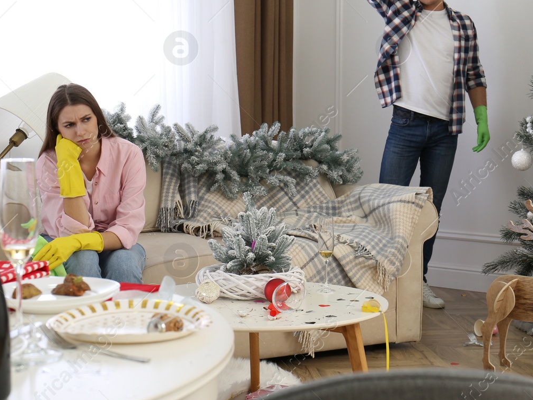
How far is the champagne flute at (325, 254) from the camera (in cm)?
162.2
